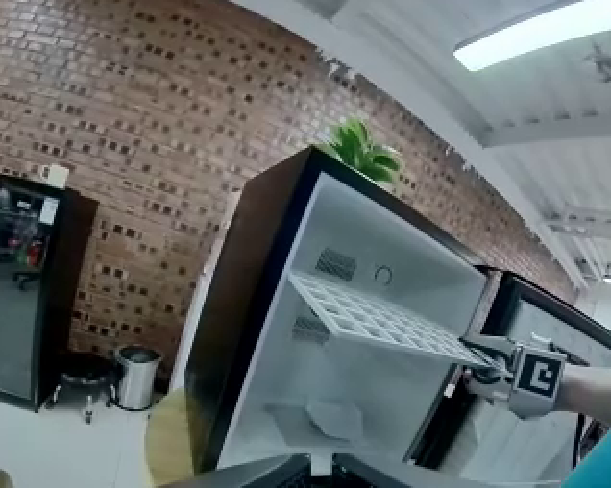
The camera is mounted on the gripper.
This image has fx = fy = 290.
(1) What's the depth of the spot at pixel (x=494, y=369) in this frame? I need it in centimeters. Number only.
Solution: 33.1
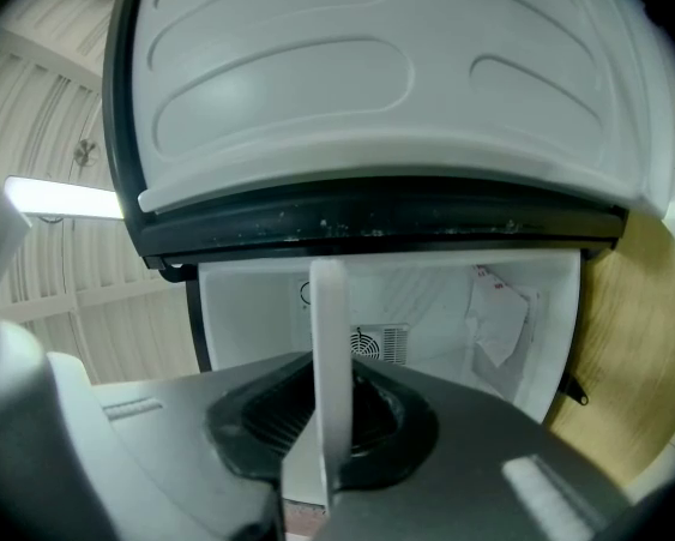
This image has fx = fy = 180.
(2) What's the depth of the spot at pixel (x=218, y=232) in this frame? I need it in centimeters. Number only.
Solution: 7.3
